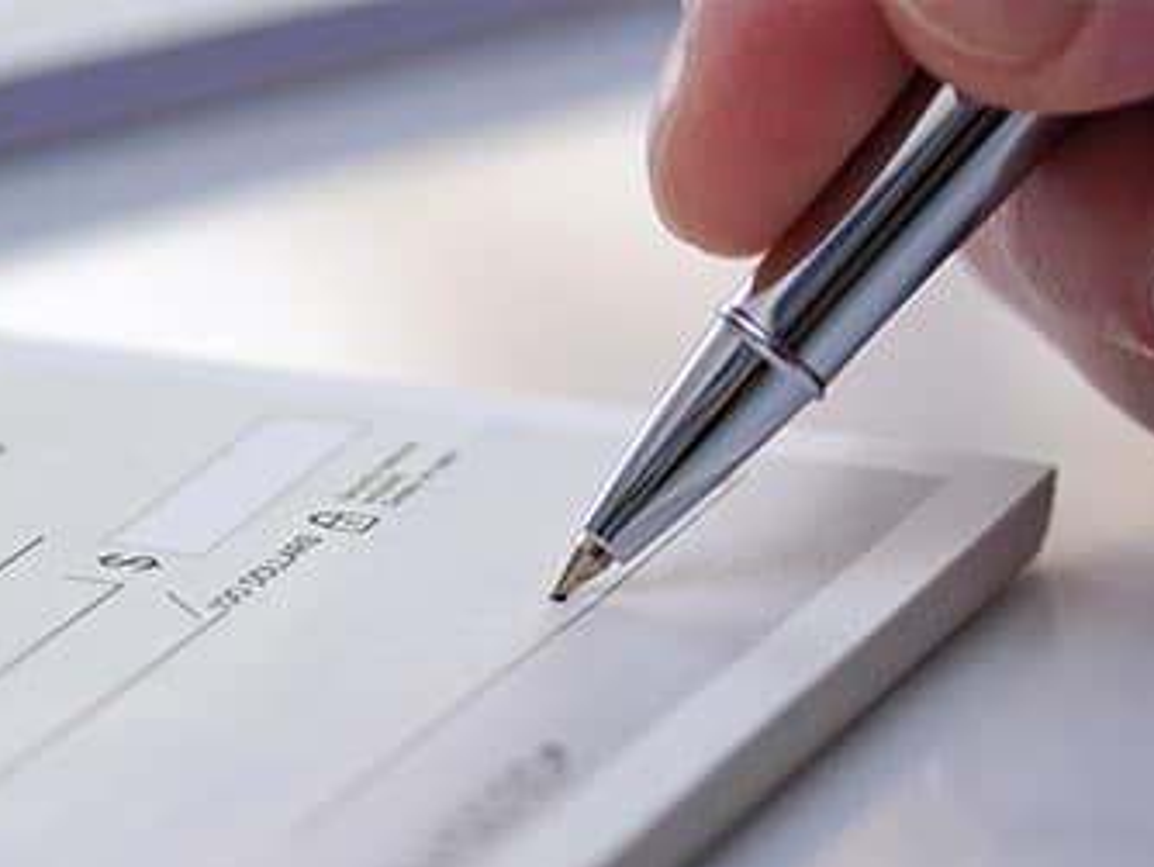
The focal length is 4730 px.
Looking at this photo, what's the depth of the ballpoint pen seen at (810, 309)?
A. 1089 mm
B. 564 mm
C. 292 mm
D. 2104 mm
C
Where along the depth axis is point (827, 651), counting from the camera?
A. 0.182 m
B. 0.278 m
B
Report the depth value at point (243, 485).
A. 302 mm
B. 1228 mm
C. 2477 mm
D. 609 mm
A
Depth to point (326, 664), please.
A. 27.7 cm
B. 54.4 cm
A
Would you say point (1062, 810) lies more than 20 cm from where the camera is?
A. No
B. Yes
B
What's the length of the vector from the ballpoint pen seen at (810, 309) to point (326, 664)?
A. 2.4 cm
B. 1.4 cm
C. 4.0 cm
C
